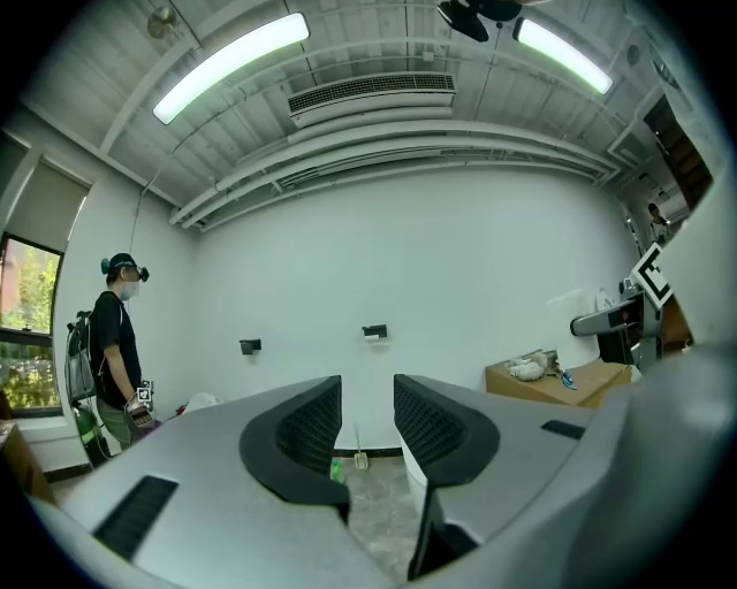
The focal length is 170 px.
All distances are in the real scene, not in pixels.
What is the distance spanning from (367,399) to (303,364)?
61.2cm

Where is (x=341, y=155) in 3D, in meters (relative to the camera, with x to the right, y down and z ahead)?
(-0.241, -1.210, 1.297)

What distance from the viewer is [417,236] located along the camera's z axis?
1.437 metres

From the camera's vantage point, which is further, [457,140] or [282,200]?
[282,200]

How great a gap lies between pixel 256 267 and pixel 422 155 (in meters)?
2.085

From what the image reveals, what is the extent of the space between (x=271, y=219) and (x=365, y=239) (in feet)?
3.659

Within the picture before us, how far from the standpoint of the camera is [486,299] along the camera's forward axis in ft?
4.167

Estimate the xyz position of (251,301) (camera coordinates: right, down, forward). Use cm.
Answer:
(-116.4, 9.8, 153.8)

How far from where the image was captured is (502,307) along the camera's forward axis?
4.064 feet

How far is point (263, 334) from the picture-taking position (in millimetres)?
1464

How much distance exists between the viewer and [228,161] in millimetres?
1310

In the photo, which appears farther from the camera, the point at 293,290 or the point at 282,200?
the point at 282,200

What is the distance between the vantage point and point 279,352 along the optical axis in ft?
4.637

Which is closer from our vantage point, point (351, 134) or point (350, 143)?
point (351, 134)

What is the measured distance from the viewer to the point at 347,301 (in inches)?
55.48

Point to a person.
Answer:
(115, 350)

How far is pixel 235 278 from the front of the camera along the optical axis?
1.617m

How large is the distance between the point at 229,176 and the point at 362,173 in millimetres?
1331

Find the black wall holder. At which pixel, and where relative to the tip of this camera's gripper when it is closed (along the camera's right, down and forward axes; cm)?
[374,333], offset (3.9, 26.2, 120.5)
